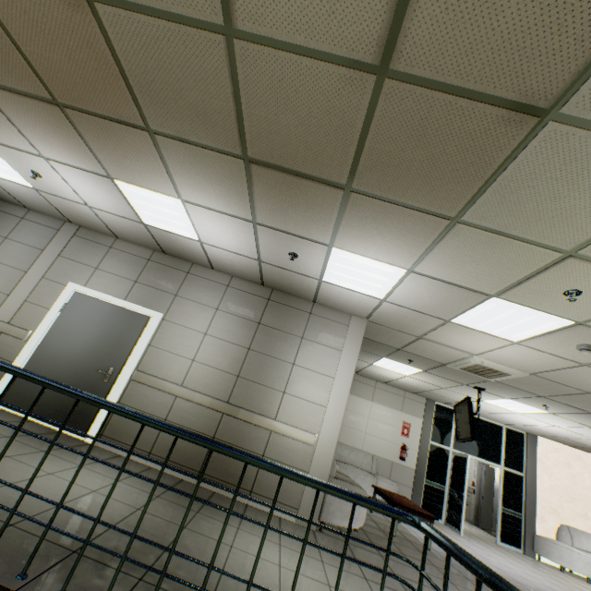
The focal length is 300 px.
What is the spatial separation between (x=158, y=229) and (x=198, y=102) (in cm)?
284

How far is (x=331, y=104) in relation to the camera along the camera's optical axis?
6.81 feet

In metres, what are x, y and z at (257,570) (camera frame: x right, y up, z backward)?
(-0.34, -2.45, -2.63)

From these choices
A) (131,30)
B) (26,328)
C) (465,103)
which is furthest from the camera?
(26,328)

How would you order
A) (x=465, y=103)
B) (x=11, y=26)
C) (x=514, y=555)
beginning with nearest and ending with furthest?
(x=465, y=103) → (x=11, y=26) → (x=514, y=555)

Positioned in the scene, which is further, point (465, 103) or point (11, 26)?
point (11, 26)

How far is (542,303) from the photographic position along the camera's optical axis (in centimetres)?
331

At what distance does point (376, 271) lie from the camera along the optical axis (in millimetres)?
3818

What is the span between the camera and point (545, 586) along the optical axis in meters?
5.63

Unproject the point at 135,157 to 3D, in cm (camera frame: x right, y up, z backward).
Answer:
(-180, 155, -332)

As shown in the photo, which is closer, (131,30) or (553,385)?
(131,30)

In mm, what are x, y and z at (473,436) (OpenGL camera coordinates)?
(3574, -2831, -5941)

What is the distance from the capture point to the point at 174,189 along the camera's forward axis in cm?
364

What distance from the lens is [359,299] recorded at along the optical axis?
4738mm

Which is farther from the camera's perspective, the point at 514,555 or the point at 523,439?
the point at 523,439

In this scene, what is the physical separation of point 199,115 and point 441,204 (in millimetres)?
2205

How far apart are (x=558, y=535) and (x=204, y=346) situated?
37.2 ft

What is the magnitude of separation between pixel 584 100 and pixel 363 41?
1247 millimetres

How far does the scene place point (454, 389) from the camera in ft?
25.3

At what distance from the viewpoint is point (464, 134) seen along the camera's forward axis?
77.3 inches

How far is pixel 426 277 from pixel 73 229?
6.44 metres

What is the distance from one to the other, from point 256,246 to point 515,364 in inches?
188

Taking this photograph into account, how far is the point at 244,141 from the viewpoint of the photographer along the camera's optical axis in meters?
2.64
